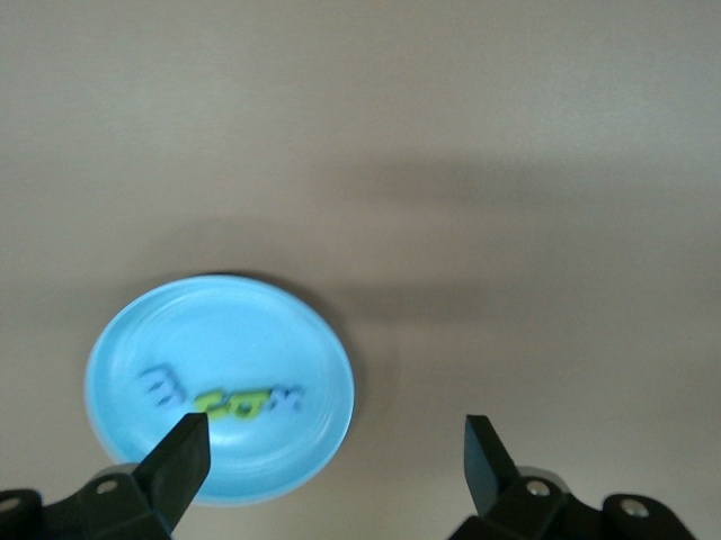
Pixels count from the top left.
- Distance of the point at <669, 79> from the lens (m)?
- The point at <669, 79> sits about 0.317 m away.
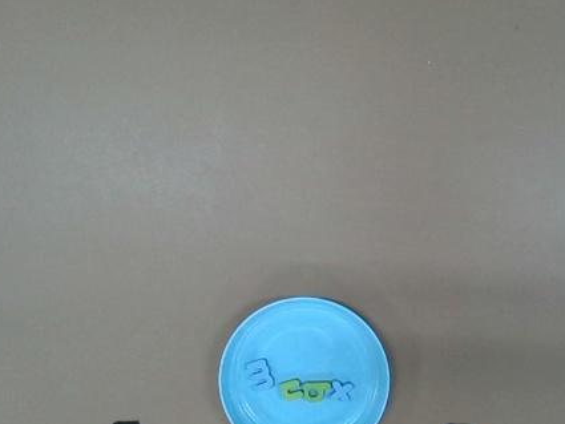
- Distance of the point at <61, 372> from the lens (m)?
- The point at <61, 372> sits about 0.634 m away.
